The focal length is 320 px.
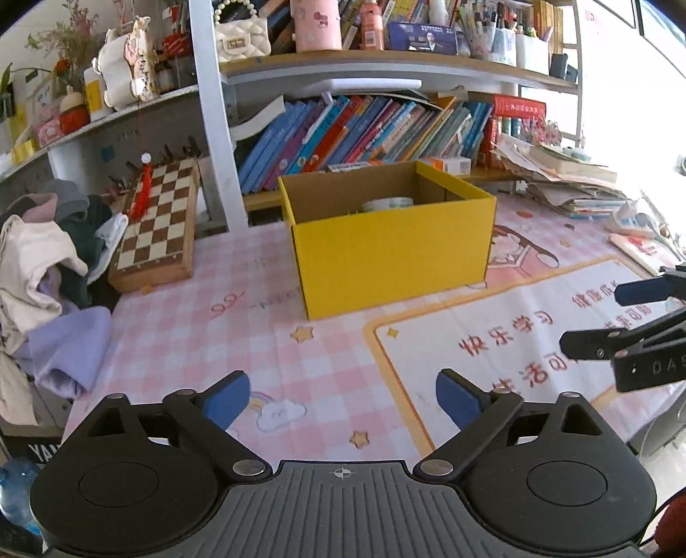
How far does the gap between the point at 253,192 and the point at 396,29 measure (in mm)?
474

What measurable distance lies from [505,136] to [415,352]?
2.347ft

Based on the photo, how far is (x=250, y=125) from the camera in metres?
0.535

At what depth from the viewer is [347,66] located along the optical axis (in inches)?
22.71

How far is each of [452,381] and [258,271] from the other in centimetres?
38.7

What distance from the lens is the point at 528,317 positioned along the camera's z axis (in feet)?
1.095

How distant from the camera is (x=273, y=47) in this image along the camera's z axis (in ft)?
1.579

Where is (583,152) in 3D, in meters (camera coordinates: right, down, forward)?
(0.578, -0.347, 0.551)

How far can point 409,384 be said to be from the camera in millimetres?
280

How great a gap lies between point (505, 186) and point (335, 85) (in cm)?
50.9

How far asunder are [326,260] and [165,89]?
0.534 meters

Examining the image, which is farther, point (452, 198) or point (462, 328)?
point (452, 198)

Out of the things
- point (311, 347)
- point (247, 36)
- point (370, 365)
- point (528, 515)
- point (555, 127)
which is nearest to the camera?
point (528, 515)

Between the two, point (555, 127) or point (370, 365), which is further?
point (555, 127)

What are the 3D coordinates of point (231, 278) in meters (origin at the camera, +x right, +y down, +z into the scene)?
(-0.167, -0.026, 0.454)

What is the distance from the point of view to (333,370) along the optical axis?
0.990ft

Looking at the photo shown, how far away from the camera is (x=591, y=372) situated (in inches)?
10.07

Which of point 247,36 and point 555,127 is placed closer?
point 247,36

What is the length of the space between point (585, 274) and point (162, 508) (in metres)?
0.550

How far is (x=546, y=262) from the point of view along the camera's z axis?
43.3 cm

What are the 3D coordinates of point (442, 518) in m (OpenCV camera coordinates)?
(0.017, 0.039, 0.045)

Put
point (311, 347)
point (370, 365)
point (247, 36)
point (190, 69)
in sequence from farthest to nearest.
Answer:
point (190, 69) > point (247, 36) > point (311, 347) > point (370, 365)

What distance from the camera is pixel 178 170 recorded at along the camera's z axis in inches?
21.02
